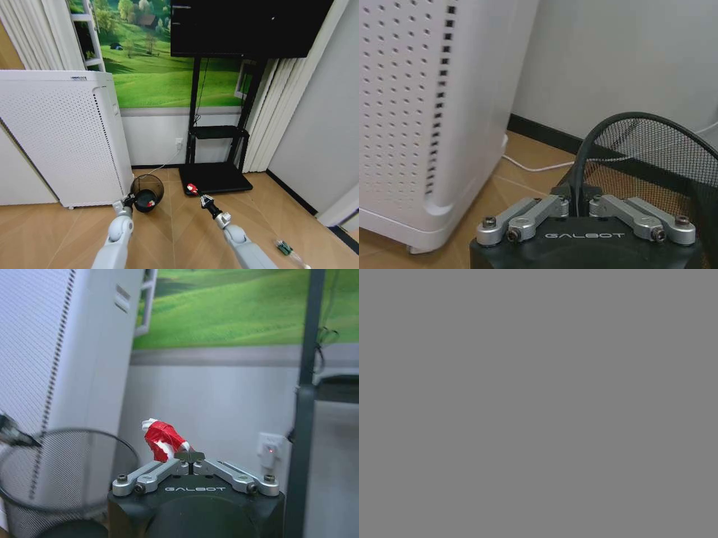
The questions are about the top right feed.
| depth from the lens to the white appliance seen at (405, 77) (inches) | 13.3 |
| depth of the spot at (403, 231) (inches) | 18.1 |
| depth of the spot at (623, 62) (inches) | 30.8 |
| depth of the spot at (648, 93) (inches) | 31.5 |
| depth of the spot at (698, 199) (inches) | 29.3 |
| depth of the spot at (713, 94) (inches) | 29.7 |
